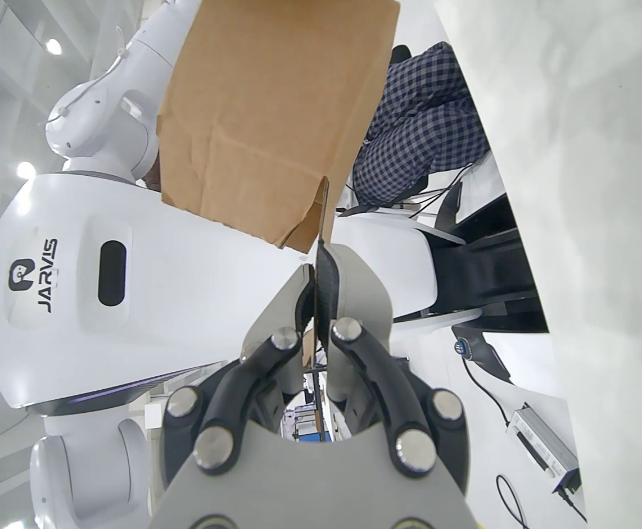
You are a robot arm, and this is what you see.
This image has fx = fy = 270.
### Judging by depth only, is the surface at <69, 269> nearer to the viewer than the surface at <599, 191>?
No.

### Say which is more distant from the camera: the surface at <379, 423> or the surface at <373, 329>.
surface at <373, 329>

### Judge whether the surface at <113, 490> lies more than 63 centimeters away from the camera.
No.

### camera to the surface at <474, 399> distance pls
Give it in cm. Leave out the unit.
135.1

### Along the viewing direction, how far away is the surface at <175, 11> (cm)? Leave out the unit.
36.3

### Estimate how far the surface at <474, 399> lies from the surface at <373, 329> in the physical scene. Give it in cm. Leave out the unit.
163.5

